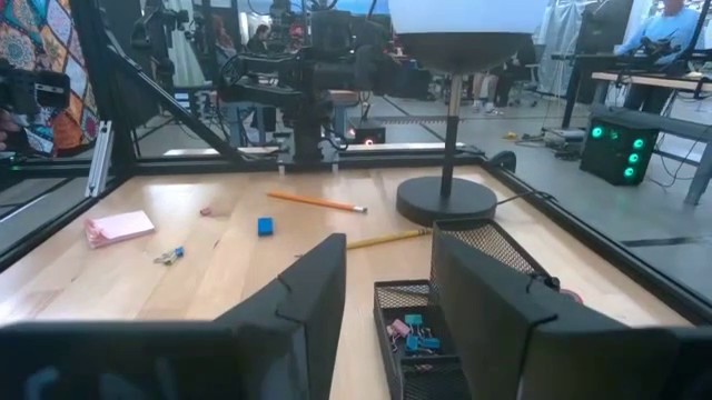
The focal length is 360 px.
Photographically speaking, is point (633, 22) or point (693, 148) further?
point (633, 22)

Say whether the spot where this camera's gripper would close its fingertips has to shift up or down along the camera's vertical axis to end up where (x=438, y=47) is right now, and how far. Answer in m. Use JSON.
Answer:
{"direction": "up", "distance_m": 0.203}

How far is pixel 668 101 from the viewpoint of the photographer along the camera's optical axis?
2.720 meters

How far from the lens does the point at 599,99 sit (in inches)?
120.34

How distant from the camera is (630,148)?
8.225 ft

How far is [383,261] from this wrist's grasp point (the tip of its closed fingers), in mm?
337

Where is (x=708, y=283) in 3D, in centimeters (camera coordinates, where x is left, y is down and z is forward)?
(-161.6, 38.4, 163.9)

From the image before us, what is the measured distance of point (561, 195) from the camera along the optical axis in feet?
8.289

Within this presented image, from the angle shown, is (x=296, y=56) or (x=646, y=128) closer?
(x=296, y=56)

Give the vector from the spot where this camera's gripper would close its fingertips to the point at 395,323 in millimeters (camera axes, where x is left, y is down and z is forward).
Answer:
(-27, 94, 219)

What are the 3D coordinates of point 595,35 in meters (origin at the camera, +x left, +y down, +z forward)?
(-2.051, -1.403, 3.039)

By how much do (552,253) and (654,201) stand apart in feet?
8.783

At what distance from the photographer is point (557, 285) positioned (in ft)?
0.703

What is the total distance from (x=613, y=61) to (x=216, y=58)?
3.038 m

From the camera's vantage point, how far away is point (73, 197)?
0.629 meters

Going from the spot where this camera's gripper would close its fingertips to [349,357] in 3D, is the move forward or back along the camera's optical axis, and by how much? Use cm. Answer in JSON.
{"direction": "forward", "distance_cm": 19.9}

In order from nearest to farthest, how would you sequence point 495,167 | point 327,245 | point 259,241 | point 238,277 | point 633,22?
point 327,245 < point 238,277 < point 259,241 < point 495,167 < point 633,22

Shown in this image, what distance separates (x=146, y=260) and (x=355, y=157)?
1.455ft

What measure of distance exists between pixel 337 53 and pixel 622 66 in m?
3.221

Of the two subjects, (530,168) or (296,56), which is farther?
(530,168)

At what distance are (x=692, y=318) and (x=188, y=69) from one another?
240.6cm

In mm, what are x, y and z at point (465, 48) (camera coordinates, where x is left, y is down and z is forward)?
(-132, -179, 425)

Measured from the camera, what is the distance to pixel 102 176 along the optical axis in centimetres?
62.4

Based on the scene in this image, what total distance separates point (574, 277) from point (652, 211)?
99.00 inches

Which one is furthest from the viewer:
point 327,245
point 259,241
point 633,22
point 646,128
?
point 633,22

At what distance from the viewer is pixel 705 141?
2.226 meters

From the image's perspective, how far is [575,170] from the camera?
9.860 feet
